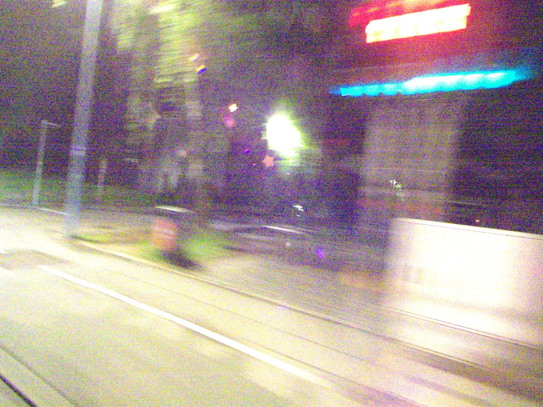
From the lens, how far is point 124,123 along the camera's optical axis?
29525 mm

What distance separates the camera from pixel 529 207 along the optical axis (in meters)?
16.2

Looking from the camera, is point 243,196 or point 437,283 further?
point 243,196

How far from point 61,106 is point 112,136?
149 inches

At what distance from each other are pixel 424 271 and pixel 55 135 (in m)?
29.7

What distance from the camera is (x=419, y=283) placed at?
3.84 m

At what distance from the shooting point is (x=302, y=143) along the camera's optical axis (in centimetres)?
2000

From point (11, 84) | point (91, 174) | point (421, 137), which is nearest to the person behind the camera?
point (421, 137)

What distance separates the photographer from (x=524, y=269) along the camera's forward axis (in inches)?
132

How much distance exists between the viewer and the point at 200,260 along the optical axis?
273 inches

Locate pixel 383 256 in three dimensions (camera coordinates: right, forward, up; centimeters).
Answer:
(375, 1108, -172)

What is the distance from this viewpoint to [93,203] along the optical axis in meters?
21.5

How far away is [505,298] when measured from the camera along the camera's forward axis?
11.2 ft

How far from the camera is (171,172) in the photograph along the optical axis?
33026mm

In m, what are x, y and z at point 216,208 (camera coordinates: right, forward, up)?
(-5.13, 31.57, -0.43)

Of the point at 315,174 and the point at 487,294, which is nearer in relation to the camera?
the point at 487,294

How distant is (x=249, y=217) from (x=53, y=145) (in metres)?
14.6

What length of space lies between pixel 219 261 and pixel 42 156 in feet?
86.2

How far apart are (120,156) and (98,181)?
2752 mm

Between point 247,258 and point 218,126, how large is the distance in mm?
5899

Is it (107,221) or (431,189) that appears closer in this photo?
(107,221)

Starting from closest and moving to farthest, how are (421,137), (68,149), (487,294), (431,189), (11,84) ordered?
1. (421,137)
2. (487,294)
3. (431,189)
4. (11,84)
5. (68,149)

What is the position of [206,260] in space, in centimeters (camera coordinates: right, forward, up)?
(-134, 696, -115)
